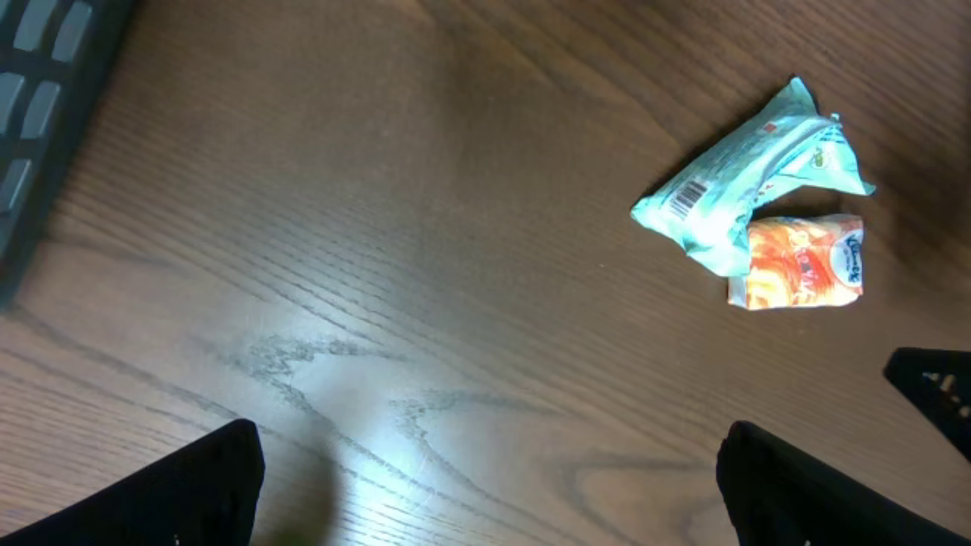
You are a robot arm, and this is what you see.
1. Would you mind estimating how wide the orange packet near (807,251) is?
Around 2.6 inches
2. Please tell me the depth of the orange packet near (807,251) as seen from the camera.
Around 11.4 inches
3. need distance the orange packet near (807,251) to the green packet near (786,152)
Around 2.6 inches
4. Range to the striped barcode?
Around 11.0 inches
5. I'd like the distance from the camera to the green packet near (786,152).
Around 10.3 inches
